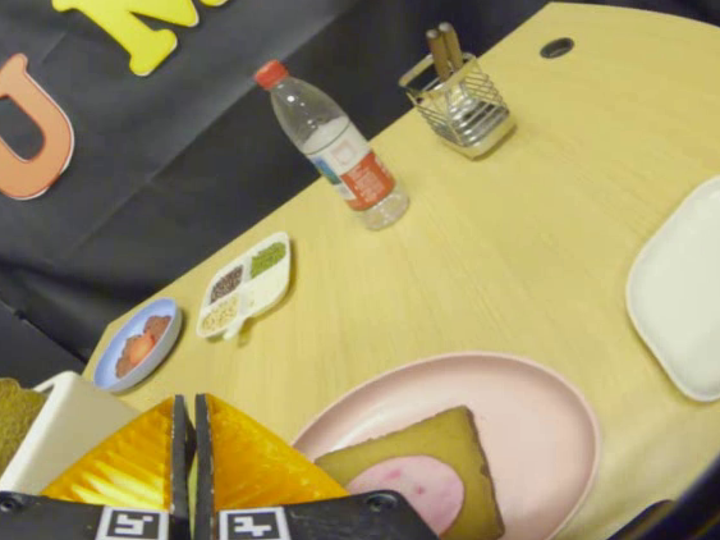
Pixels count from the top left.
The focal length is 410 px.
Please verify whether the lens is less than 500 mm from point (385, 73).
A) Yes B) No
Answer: B
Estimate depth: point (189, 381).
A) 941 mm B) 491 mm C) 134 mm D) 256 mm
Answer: B
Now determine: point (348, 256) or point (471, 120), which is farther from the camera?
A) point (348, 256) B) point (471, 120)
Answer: A
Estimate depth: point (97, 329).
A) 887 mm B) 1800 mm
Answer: A
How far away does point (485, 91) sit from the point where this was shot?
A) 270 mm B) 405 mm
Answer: B
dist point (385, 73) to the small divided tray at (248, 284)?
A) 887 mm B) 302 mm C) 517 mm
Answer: C
